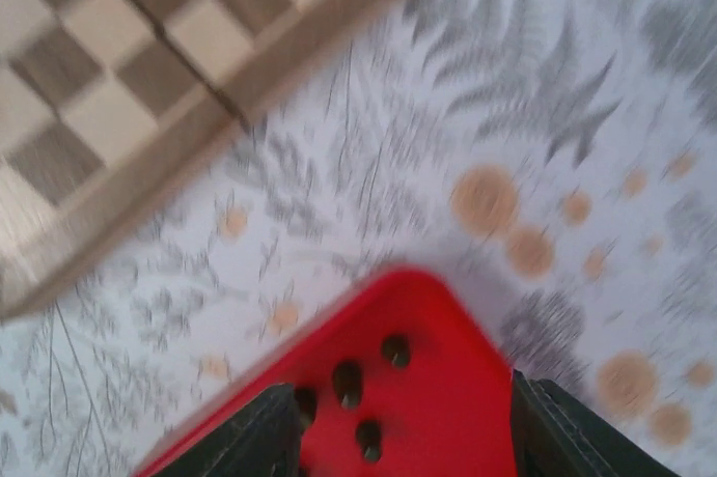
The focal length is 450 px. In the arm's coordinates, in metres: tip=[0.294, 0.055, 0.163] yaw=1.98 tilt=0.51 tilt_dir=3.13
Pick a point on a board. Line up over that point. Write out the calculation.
Board: at (69, 112)
Spot straight below the gripper: (357, 317)
Gap right in the picture ≈ -0.131 m
Gap up in the picture ≈ 0.099 m
Picture right, in the arm's axes = (cos(yaw), sin(yaw)) = (cos(1.98), sin(1.98)) = (-0.398, 0.917)
Picture up, in the arm's axes = (-sin(yaw), cos(yaw)) = (-0.917, -0.398)
Move = gap right * picture right + gap up * picture up = -0.131 * (-0.398, 0.917) + 0.099 * (-0.917, -0.398) = (-0.039, -0.160) m
New position = tip + move = (0.294, 0.055) + (-0.039, -0.160) = (0.255, -0.105) m
Length of the move = sqrt((-0.039)^2 + (-0.160)^2) = 0.165 m
Lined up already (within 0.02 m)? 0.165 >= 0.02, so no
